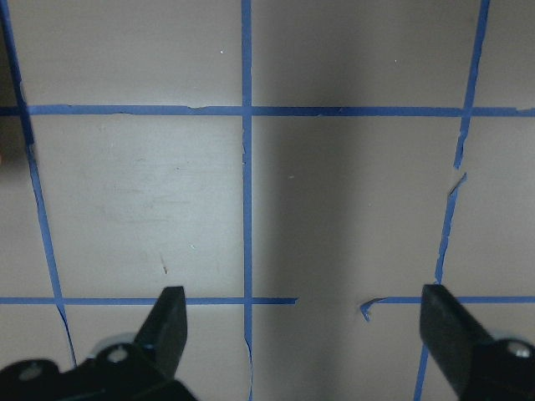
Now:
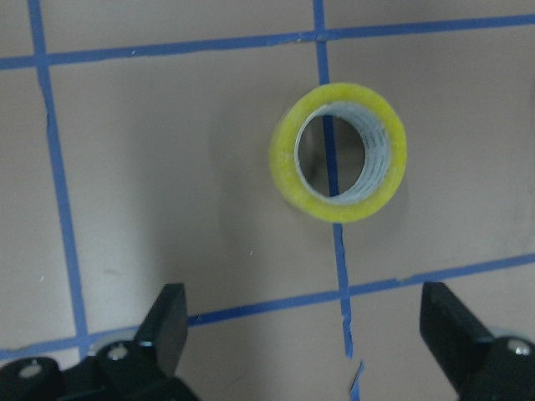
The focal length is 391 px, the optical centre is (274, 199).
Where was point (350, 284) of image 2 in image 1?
[474, 105]
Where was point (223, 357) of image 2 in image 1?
[353, 148]
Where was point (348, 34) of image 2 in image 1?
out of view
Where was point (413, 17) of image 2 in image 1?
out of view
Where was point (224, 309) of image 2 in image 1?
[363, 107]
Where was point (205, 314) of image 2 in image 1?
[346, 108]
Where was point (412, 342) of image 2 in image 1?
[513, 166]
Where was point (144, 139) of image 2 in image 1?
out of view
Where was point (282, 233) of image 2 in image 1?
[428, 46]
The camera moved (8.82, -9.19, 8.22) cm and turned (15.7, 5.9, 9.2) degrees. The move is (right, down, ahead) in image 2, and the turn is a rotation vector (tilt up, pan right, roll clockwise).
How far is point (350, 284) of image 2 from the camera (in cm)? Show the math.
Same point in image 1: (474, 105)
Lens distortion: small
Without the rotation = (474, 105) rotated by (-15.7, -5.9, -9.2) degrees = (412, 190)
Disparity in y = 190 - 284 = -94 px
Pixels from centre = 190 - 199 = -9 px
Depth = (focal length · move down - pixels from centre · move ahead) / disparity = (391 · (-9.19) - (-9) · 8.22) / (-94) = (-3593.29 - (-73.98)) / (-94) = -3519.31 / (-94) = 37.4 cm
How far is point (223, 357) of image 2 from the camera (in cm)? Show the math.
Same point in image 1: (353, 148)
Lens distortion: small
Without the rotation = (353, 148) rotated by (-15.7, -5.9, -9.2) degrees = (311, 247)
Disparity in y = 247 - 357 = -110 px
Pixels from centre = 247 - 199 = 48 px
Depth = (focal length · move down - pixels from centre · move ahead) / disparity = (391 · (-9.19) - 48 · 8.22) / (-110) = (-3593.29 - 394.56) / (-110) = -3987.85 / (-110) = 36.3 cm
